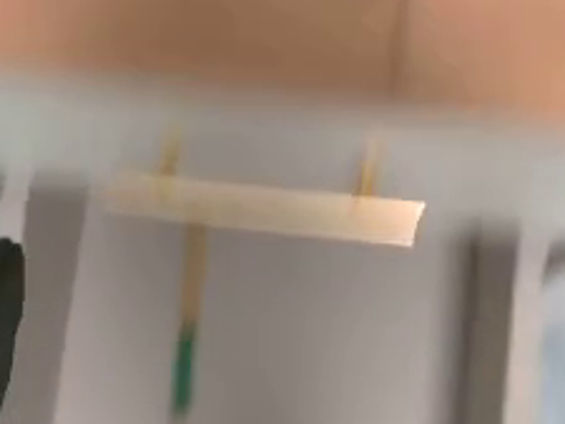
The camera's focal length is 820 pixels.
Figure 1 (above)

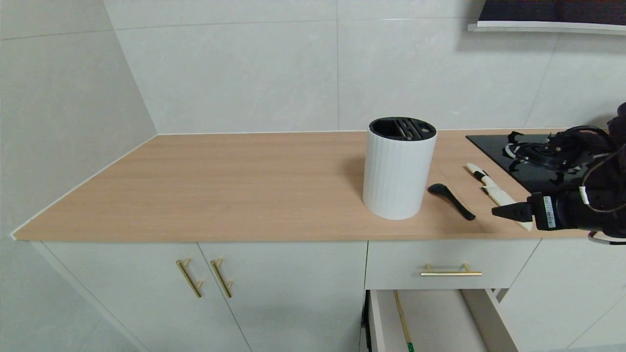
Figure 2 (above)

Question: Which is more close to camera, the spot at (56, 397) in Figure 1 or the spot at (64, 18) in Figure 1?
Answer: The spot at (64, 18) in Figure 1.

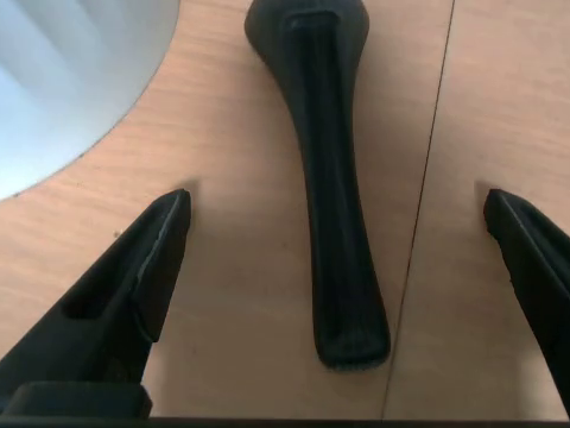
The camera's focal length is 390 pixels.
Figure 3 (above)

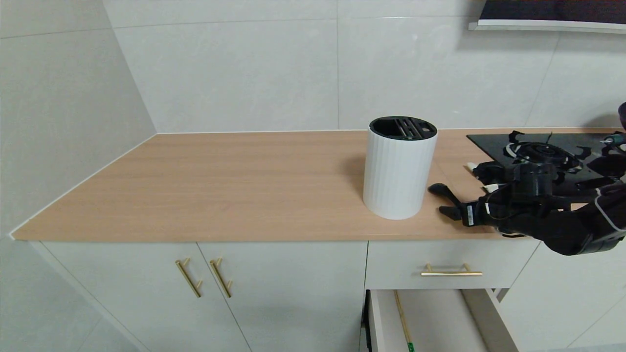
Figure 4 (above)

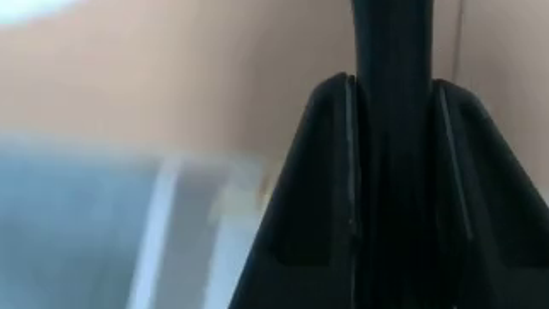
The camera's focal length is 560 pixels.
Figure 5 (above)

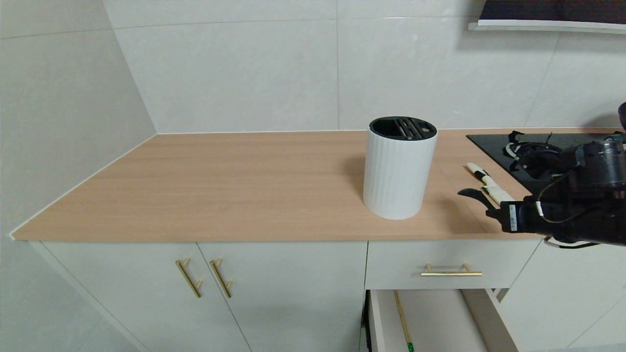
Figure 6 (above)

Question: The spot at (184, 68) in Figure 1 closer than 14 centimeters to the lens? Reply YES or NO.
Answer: NO.

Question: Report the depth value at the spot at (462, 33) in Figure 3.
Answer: 14.1 centimeters.

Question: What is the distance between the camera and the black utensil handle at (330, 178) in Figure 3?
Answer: 11.5 centimeters.

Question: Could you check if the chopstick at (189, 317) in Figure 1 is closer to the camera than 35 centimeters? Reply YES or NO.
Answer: NO.

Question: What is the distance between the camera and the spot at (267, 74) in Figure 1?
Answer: 24.1 centimeters.

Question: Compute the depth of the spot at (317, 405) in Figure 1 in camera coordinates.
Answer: 58.9 centimeters.

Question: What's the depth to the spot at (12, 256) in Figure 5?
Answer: 96.7 centimeters.

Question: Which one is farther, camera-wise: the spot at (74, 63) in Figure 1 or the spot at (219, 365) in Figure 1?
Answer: The spot at (219, 365) in Figure 1.

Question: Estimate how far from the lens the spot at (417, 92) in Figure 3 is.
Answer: 13.8 centimeters.

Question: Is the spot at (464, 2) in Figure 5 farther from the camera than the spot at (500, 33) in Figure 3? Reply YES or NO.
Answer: YES.

